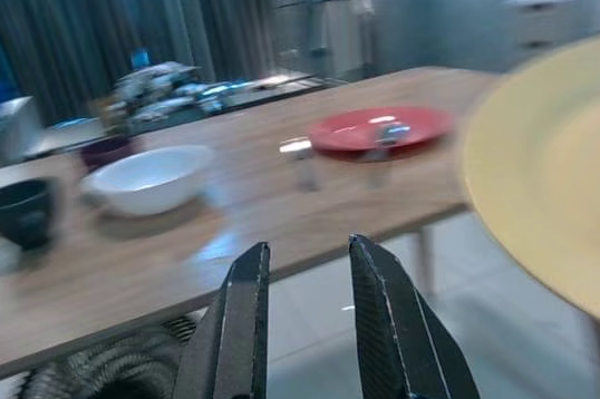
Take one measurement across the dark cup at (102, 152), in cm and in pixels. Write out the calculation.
Actual size ~ 7.0 cm
Edge pixels: (82, 161), (131, 140)
Size in the image = sqrt((131 - 82)**2 + (161 - 140)**2) = 53 px
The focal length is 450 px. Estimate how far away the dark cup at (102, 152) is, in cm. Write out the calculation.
Depth = focal length * actual size / size in the image = 450 * 7.0 / 53 = 59.4 cm
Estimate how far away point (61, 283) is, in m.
0.411
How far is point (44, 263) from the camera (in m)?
0.448
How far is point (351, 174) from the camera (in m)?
0.527
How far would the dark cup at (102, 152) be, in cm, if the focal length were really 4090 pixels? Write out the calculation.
Depth = focal length * actual size / size in the image = 4090 * 7.0 / 53 = 540.2 cm
